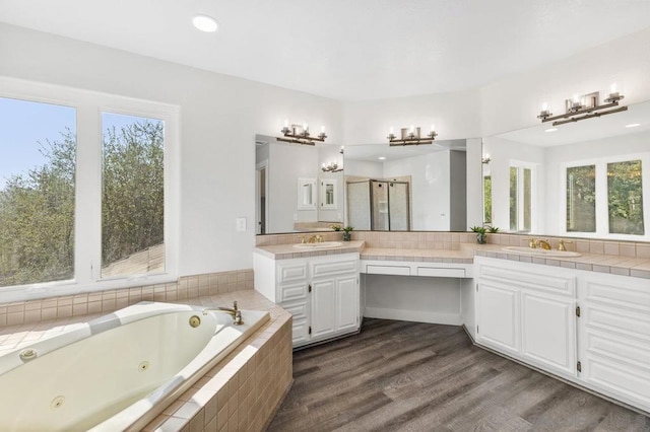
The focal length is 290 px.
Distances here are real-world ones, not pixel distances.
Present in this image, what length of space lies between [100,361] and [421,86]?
3562 mm

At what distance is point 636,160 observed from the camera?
2.21 meters

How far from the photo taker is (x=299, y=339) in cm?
259

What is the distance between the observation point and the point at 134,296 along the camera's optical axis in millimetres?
2365

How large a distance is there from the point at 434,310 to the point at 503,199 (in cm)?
144

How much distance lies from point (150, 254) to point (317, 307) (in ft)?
5.14

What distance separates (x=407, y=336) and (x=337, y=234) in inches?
52.0

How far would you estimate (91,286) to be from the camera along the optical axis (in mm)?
2275

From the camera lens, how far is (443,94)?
3.25 meters

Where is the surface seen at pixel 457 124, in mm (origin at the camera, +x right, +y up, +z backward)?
(1491, 1034, -3230)

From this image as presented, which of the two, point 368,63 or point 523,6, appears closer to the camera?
point 523,6

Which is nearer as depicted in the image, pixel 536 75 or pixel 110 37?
pixel 110 37

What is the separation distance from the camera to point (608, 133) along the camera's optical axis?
7.72 ft

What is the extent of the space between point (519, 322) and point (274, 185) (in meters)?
2.56

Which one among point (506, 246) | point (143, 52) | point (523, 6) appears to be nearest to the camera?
point (523, 6)

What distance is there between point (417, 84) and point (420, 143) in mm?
629

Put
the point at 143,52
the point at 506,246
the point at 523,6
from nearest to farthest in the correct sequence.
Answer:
the point at 523,6 → the point at 143,52 → the point at 506,246

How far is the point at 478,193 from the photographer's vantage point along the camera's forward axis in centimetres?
315

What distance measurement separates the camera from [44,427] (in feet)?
4.71

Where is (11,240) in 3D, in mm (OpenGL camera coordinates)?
(-2249, -179, -2061)

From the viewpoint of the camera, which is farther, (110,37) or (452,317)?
(452,317)

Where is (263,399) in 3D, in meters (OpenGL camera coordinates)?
(-0.36, -1.06, -1.66)

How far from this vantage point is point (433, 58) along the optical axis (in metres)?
2.50
